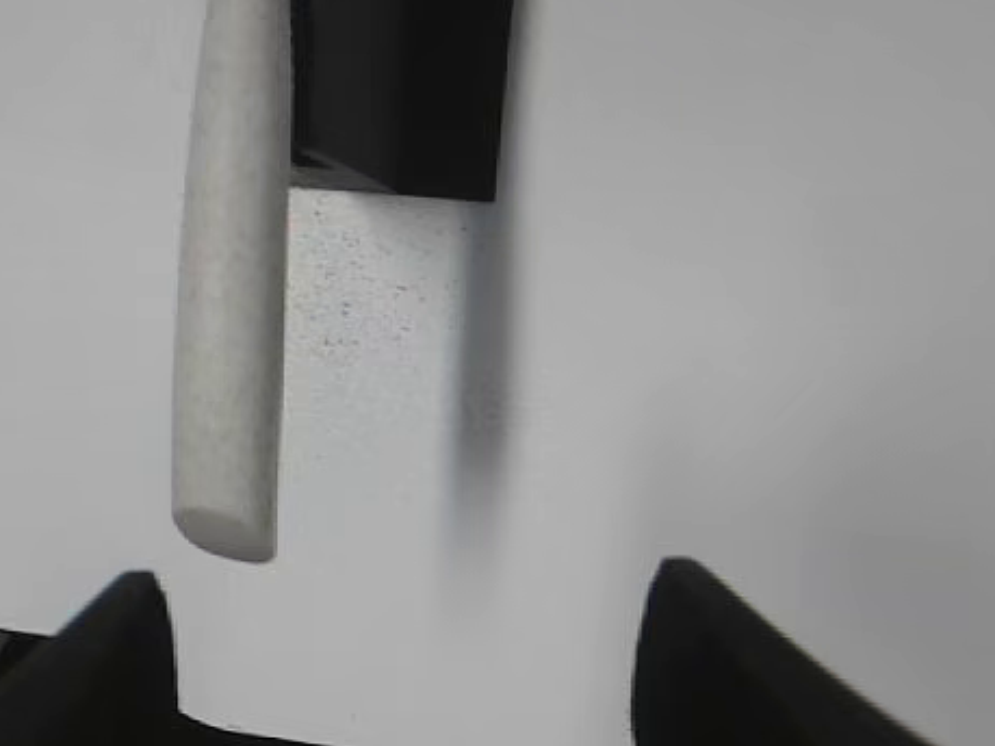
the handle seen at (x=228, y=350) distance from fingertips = 9.5 cm
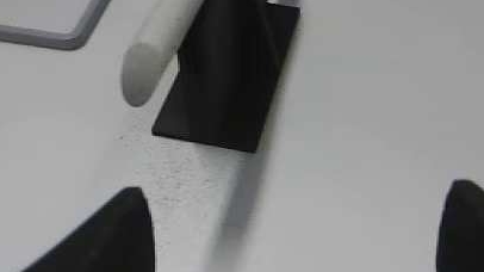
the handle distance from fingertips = 18.7 cm
